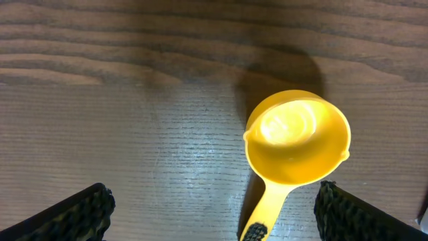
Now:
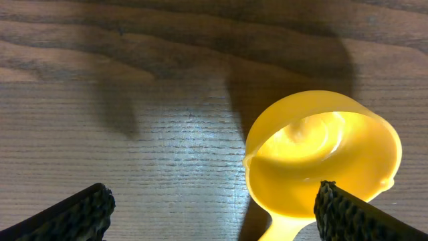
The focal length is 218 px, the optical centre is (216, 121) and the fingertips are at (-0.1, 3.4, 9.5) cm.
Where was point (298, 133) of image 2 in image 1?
[284, 122]
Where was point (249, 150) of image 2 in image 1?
[247, 128]
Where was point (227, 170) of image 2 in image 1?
[232, 153]
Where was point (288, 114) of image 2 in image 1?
[273, 104]
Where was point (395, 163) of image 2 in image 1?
[347, 138]
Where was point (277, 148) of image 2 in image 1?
[269, 134]
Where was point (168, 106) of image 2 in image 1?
[190, 102]
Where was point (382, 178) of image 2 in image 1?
[342, 151]
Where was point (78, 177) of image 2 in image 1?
[120, 157]
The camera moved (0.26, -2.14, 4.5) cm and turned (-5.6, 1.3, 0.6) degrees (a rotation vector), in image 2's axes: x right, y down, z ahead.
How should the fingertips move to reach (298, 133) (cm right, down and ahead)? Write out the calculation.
In image 1: (284, 122)
Lens distortion: small
Corrected for the turn = (284, 122) rotated by (5.6, -1.3, -0.6) degrees = (279, 100)
Disparity in y = 100 - 133 = -33 px
Pixels from centre = 100 - 121 = -21 px
Depth = (focal length * move down - pixels from centre * move ahead) / disparity = (218 * (-2.14) - (-21) * 4.5) / (-33) = (-466.52 - (-94.5)) / (-33) = -372.02 / (-33) = 11.3 cm
Right of the camera = (x - centre x) * depth / focal length = (298 - 216) * 11.3 / 218 = 4.3 cm
Down from the camera = (y - centre y) * depth / focal length = (133 - 121) * 11.3 / 218 = 0.6 cm
Offset = (right, down, depth) - fingertips = (4.3, 0.6, 11.3) - (-0.1, 3.4, 9.5) = (4.4, -2.8, 1.8) cm
Would the fingertips close on that exact spot? no
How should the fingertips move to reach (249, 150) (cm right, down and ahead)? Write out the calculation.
In image 1: (247, 128)
Lens distortion: small
Corrected for the turn = (247, 128) rotated by (5.6, -1.3, -0.6) degrees = (242, 106)
Disparity in y = 106 - 150 = -44 px
Pixels from centre = 106 - 121 = -15 px
Depth = (focal length * move down - pixels from centre * move ahead) / disparity = (218 * (-2.14) - (-15) * 4.5) / (-44) = (-466.52 - (-67.5)) / (-44) = -399.02 / (-44) = 9.1 cm
Right of the camera = (x - centre x) * depth / focal length = (249 - 216) * 9.1 / 218 = 1.4 cm
Down from the camera = (y - centre y) * depth / focal length = (150 - 121) * 9.1 / 218 = 1.2 cm
Offset = (right, down, depth) - fingertips = (1.4, 1.2, 9.1) - (-0.1, 3.4, 9.5) = (1.5, -2.2, -0.4) cm
Would the fingertips close on that exact spot? no
